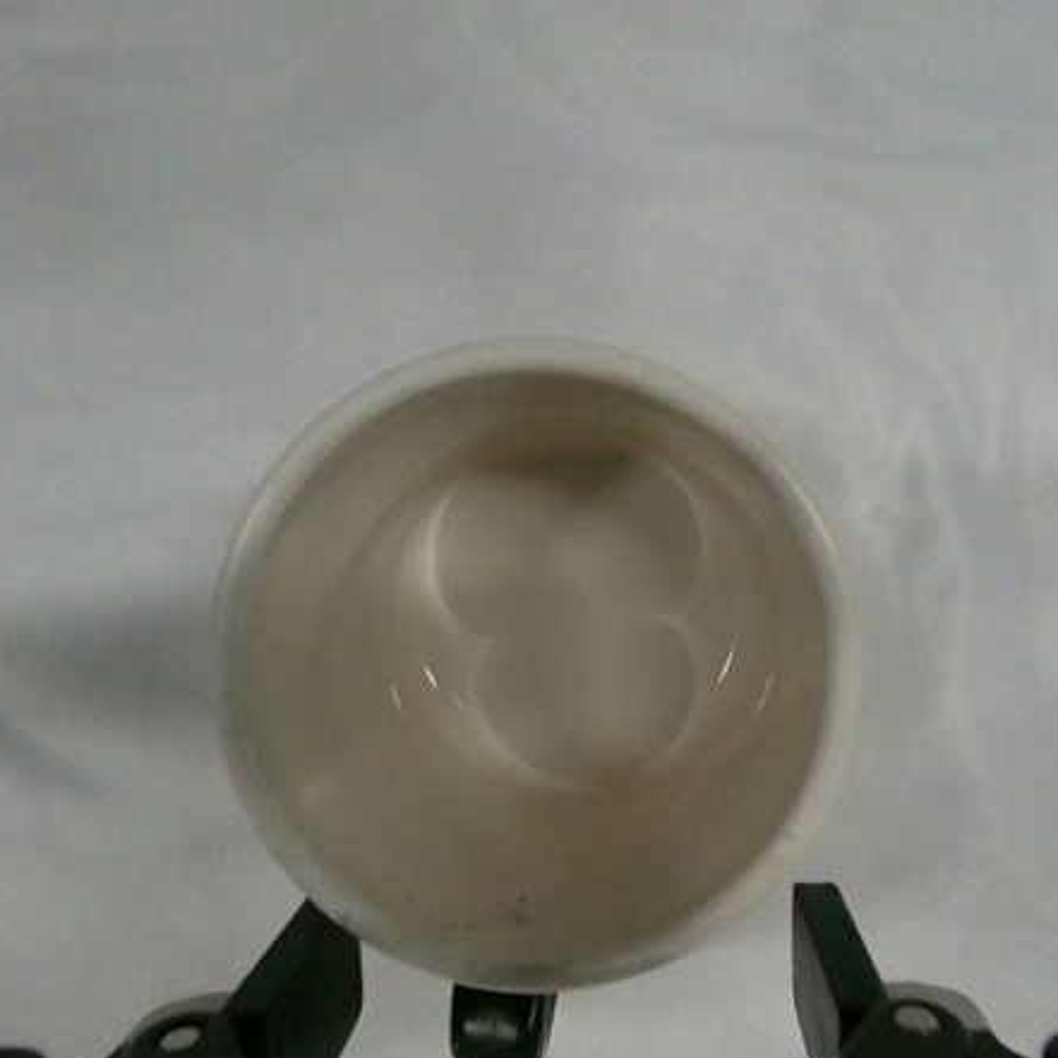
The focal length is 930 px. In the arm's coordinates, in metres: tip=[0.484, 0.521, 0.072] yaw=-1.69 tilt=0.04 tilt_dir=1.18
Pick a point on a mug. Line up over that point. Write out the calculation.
Mug: at (536, 648)
Going straight down, the gripper lands at: (575, 917)
Offset right in the image ≈ -0.011 m
Offset up in the image ≈ 0.042 m
Image right, in the arm's axes = (cos(yaw), sin(yaw)) = (cos(-1.69), sin(-1.69)) = (-0.119, -0.993)
Image up, in the arm's axes = (-sin(yaw), cos(yaw)) = (0.993, -0.119)
Move = offset right × image right + offset up × image up = -0.011 × (-0.119, -0.993) + 0.042 × (0.993, -0.119) = (0.043, 0.006) m
Goal = tip + move = (0.484, 0.521) + (0.043, 0.006) = (0.527, 0.527) m
Length of the move = √(0.043² + 0.006²) = 0.043 m
Lined up to begin with (within 0.02 m)? 0.043 ≥ 0.02, so no
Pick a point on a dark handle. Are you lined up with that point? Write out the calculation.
Dark handle: at (505, 1025)
Going straight down, the gripper lands at: (575, 917)
Offset right in the image ≈ -0.015 m
Offset up in the image ≈ -0.022 m
Image right, in the arm's axes = (cos(yaw), sin(yaw)) = (cos(-1.69), sin(-1.69)) = (-0.119, -0.993)
Image up, in the arm's axes = (-sin(yaw), cos(yaw)) = (0.993, -0.119)
Move = offset right × image right + offset up × image up = -0.015 × (-0.119, -0.993) + (-0.022) × (0.993, -0.119) = (-0.020, 0.018) m
Goal = tip + move = (0.484, 0.521) + (-0.020, 0.018) = (0.464, 0.539) m
Length of the move = √((-0.020)² + 0.018²) = 0.027 m
Lined up (within 0.02 m)? 0.027 ≥ 0.02, so no
